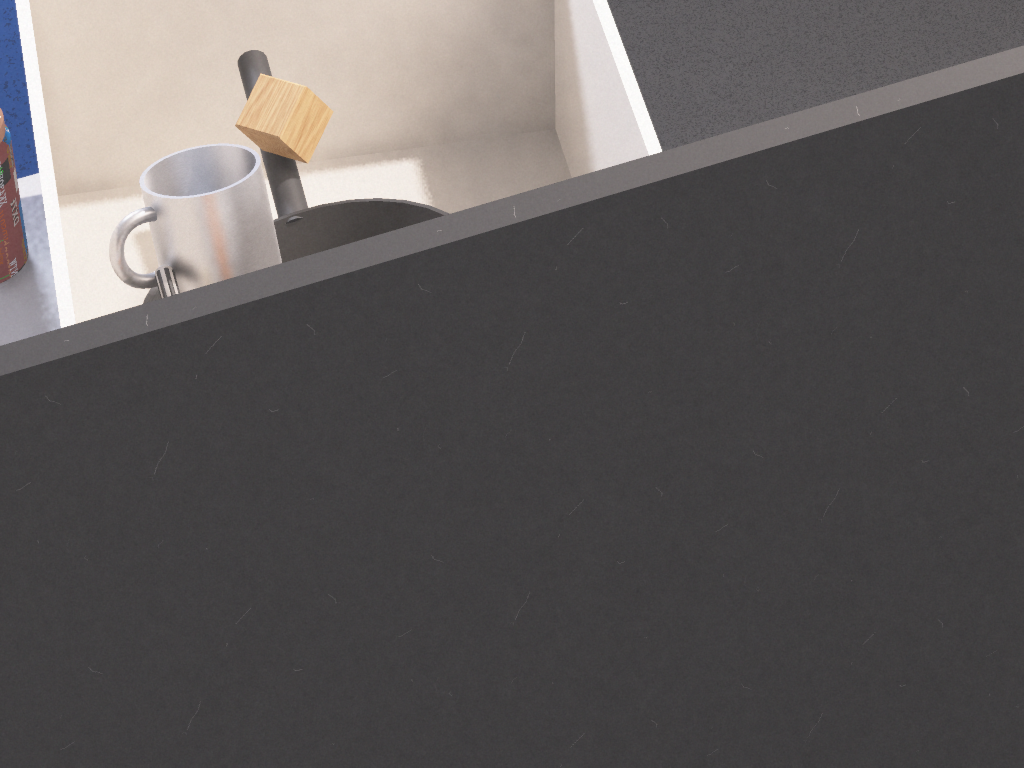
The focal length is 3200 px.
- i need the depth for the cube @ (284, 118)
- 2.18m.
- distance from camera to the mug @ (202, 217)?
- 2.08m.
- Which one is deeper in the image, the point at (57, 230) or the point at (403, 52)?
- The point at (403, 52).
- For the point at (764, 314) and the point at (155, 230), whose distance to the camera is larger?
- The point at (155, 230).
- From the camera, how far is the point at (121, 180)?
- 2.41m.
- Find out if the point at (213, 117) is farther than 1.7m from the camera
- Yes.
